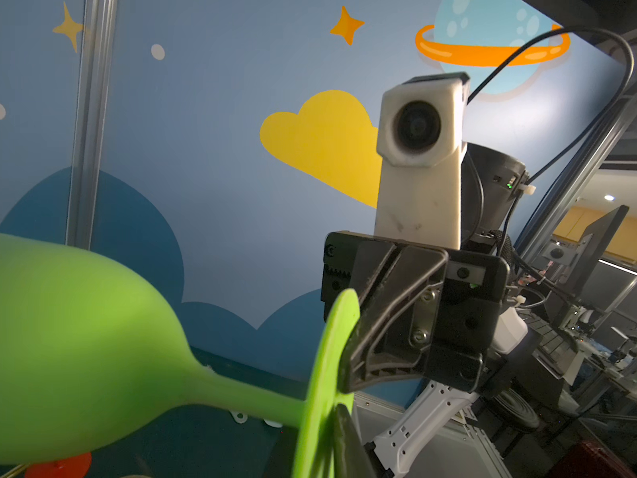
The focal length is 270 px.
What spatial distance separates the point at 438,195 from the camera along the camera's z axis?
0.15 meters

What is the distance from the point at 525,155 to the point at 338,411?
0.77 metres

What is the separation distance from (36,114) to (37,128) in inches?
0.92

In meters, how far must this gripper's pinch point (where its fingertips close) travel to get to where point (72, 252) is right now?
0.11

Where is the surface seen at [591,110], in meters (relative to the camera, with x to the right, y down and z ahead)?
(0.609, -0.268, 0.629)

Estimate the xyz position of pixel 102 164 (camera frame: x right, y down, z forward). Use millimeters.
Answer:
(-479, -152, 601)

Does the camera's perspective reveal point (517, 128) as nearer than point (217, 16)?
No

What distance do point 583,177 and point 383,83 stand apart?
50.4 centimetres

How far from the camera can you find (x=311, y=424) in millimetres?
69

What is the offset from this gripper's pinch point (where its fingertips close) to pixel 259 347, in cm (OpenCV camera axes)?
(-17.0, 23.9, 66.2)

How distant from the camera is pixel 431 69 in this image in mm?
591

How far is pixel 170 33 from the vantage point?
55.4 centimetres

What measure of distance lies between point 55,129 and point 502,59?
2.955 feet

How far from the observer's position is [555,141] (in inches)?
25.31

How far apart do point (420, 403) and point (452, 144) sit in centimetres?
49.6

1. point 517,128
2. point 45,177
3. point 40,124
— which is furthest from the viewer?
point 517,128

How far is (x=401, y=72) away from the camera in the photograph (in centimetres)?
59.1

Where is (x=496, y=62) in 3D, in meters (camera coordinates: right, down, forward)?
(0.373, -0.344, 0.595)

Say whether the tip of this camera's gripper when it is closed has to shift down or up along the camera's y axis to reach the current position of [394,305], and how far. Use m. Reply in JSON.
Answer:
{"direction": "up", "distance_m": 0.031}

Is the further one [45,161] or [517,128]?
[517,128]

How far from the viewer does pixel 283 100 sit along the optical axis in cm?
59.2

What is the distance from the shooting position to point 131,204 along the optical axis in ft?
2.07

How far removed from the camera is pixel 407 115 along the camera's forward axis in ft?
0.45

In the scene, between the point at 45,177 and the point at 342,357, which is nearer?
the point at 342,357

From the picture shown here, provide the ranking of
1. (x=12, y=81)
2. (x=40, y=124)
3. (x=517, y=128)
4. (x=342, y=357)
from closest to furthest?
(x=342, y=357) < (x=12, y=81) < (x=40, y=124) < (x=517, y=128)

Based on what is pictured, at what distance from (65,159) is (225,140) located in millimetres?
320

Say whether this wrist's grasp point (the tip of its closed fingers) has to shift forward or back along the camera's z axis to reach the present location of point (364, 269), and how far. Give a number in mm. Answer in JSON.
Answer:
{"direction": "forward", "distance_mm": 51}
